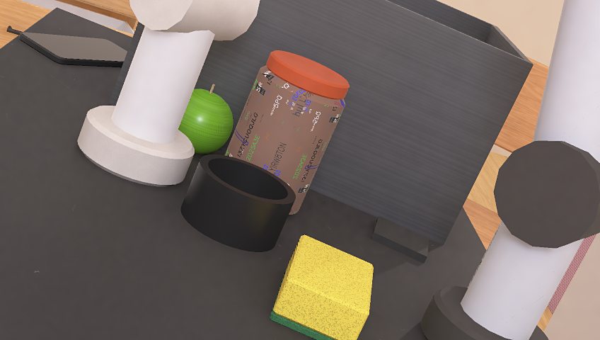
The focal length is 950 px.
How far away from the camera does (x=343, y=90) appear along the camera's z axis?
894 millimetres

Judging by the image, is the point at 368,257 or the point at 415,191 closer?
the point at 368,257

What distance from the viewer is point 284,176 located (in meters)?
0.90

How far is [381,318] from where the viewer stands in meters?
0.80

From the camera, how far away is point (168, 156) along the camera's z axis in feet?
2.82

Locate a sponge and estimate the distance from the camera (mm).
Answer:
(324, 292), 705 mm

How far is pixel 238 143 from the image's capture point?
90.9cm

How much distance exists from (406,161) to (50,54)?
428 millimetres

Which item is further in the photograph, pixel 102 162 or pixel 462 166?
pixel 462 166

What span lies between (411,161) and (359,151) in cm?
5.7

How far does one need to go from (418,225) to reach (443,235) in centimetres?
3.0

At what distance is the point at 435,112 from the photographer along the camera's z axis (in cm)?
101.3

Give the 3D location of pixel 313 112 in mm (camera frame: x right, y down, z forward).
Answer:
(13, -53, 880)

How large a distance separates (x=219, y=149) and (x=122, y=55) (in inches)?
9.90

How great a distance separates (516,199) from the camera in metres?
0.74

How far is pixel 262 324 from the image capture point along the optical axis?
0.70 m

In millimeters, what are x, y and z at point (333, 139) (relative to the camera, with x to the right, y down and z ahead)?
(36, -33, 1029)

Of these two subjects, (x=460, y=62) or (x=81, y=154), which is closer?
(x=81, y=154)
